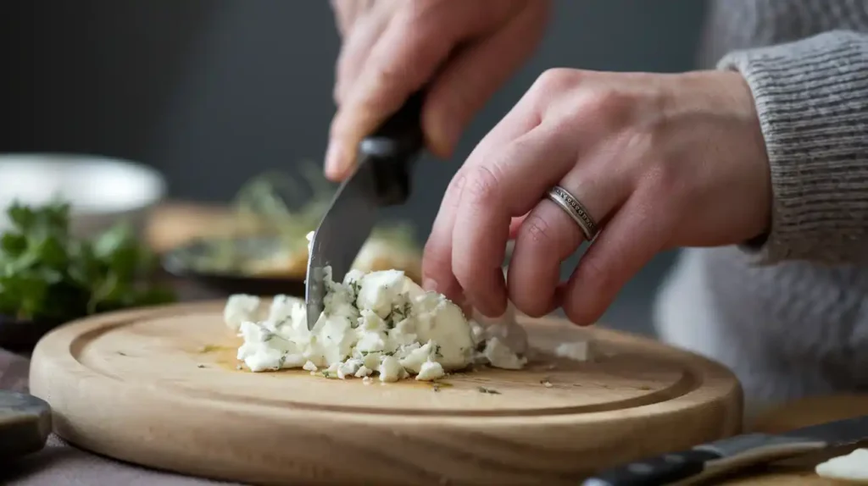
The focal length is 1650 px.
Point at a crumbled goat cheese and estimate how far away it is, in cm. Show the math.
Pixel: (367, 333)
Endpoints: (226, 323), (526, 361)
Size in pixels = √((526 - 226)² + (361 - 323)²) = 302 px
True size ≈ 11.4 cm
Distance = focal length × true size / size in pixels = 1650 × 11.4 / 302 = 62.3 cm
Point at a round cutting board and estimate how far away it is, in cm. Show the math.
Pixel: (374, 422)
Endpoints: (30, 385), (738, 422)
Size in pixels = √((738 - 30)² + (422 - 385)²) = 709 px
True size ≈ 24.2 cm
Distance = focal length × true size / size in pixels = 1650 × 24.2 / 709 = 56.3 cm
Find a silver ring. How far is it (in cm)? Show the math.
Pixel: (574, 211)
Endpoints: (552, 187), (597, 234)
Size in pixels = √((597 - 552)² + (234 - 187)²) = 65 px
True size ≈ 2.4 cm
Distance = focal length × true size / size in pixels = 1650 × 2.4 / 65 = 60.9 cm
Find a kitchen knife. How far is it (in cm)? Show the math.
Pixel: (364, 199)
Endpoints: (308, 328), (421, 91)
Size in pixels = √((421 - 308)² + (328 - 91)²) = 263 px
True size ≈ 11.0 cm
Distance = focal length × true size / size in pixels = 1650 × 11.0 / 263 = 69.0 cm
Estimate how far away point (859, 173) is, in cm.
62.7
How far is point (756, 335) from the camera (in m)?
0.83
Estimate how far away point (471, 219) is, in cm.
61.1
